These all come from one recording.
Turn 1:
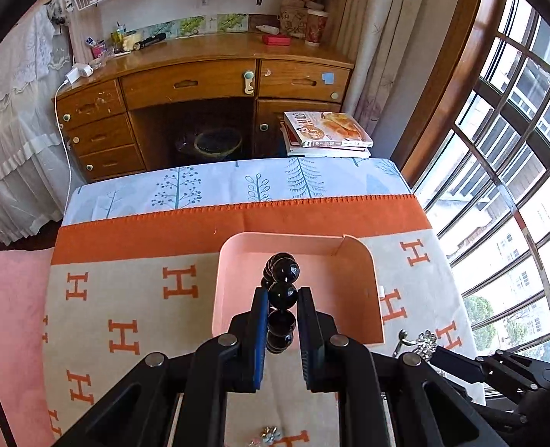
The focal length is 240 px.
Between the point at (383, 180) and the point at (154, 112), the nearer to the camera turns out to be the point at (383, 180).
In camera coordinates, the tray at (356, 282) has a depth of 28.1 cm.
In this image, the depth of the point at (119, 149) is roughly 82.3 cm.
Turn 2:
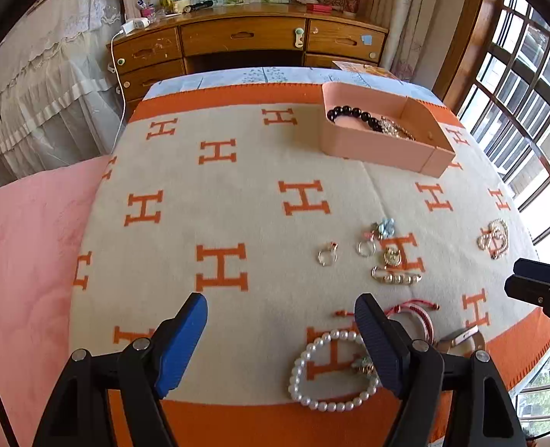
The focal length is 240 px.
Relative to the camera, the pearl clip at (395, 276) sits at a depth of 19.4 cm.
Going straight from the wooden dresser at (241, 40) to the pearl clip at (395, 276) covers 97.0 cm.
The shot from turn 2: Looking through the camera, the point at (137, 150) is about 28.0 cm away.
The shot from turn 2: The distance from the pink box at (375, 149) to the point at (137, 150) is 31.3 cm.
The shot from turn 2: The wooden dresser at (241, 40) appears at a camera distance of 72.3 cm.
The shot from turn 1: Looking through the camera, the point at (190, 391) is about 4.9 cm away.
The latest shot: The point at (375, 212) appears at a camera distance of 23.4 cm.
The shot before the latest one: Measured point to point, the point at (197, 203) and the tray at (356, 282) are 25.3 cm apart.
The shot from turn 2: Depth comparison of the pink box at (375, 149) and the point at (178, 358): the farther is the pink box at (375, 149).
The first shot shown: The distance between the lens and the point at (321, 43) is 81.4 cm.
